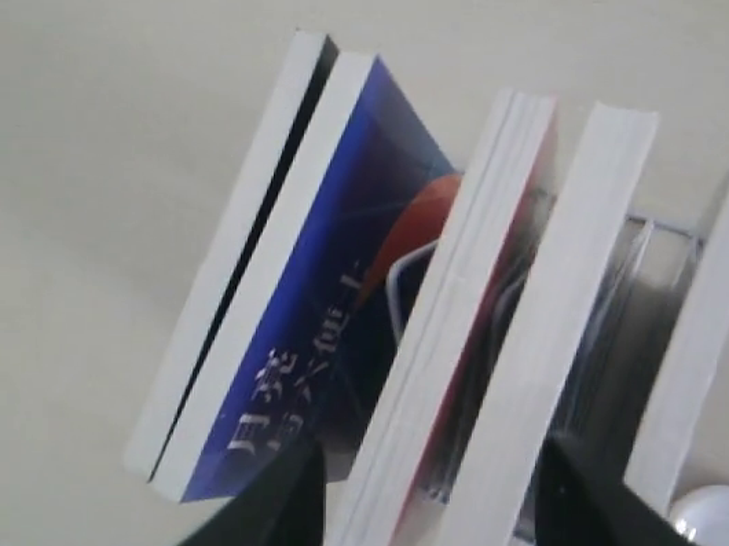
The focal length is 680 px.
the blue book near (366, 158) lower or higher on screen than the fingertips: higher
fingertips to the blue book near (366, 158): left: 2.0 cm, then up: 3.9 cm, then forward: 11.6 cm
